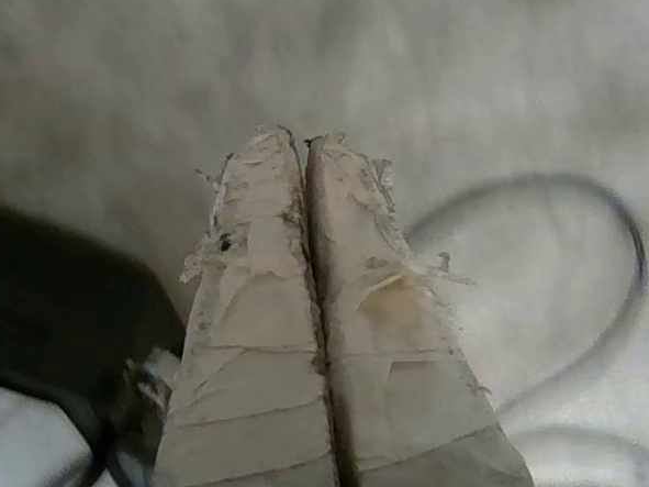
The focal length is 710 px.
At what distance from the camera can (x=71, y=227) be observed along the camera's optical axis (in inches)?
21.14

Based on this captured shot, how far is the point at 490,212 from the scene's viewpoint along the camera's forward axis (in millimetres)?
564

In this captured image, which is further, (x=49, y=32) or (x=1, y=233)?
(x=1, y=233)

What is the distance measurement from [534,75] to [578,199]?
0.112 m

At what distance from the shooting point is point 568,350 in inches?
25.61

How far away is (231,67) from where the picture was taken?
18.76 inches

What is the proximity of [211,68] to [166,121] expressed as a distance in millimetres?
51

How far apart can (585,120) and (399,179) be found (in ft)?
0.447

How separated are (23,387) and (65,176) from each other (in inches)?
9.13

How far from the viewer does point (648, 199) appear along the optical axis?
56.8 centimetres

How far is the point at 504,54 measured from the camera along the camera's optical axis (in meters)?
0.491

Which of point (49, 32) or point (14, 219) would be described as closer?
point (49, 32)

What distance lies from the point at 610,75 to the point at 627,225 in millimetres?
131

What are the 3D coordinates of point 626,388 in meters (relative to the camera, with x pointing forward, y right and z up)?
(0.682, 0.267, -0.128)

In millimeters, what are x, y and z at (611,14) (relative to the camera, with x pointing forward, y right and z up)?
(484, 186, 151)

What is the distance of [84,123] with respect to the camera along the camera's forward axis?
48.9cm

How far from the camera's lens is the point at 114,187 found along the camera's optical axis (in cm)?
52.1

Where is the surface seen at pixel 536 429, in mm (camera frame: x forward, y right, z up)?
(705, 195, -172)

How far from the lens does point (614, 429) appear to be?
71.1cm

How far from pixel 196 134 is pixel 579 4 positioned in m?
0.270
